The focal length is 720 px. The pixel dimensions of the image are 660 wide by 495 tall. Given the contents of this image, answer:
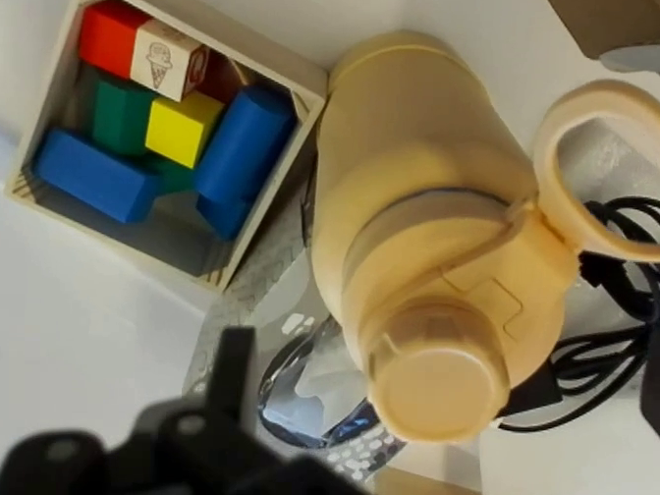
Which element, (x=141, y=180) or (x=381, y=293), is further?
(x=141, y=180)

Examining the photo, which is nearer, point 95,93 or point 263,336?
point 263,336

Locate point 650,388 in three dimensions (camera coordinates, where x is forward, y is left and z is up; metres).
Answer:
(0.158, -0.070, -0.031)

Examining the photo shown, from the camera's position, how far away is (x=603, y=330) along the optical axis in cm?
48.1

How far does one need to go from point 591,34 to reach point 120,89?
23.3cm

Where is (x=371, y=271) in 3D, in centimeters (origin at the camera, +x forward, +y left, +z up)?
(22.9, -1.3, -0.8)

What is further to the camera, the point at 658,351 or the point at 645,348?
the point at 645,348

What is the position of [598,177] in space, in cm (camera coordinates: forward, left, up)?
(44.0, -16.1, 4.2)

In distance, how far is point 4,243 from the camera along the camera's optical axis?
44.4 cm

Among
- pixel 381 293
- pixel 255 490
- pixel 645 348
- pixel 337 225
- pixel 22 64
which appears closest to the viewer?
pixel 255 490

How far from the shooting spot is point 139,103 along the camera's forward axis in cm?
39.1

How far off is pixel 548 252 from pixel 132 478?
0.146 m

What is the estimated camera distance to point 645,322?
42.4 centimetres

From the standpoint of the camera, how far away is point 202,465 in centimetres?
10.4

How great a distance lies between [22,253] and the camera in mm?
447

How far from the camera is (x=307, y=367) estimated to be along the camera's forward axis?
0.348 meters

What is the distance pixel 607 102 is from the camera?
17.7 centimetres

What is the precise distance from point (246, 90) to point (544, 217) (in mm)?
217

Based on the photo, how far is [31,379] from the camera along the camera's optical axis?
17.43 inches

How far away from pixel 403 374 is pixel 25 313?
1.048ft

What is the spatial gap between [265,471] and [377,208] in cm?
16.2

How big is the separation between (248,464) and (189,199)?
381 millimetres

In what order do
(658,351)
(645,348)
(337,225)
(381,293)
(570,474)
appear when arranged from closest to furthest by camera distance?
1. (658,351)
2. (381,293)
3. (337,225)
4. (645,348)
5. (570,474)
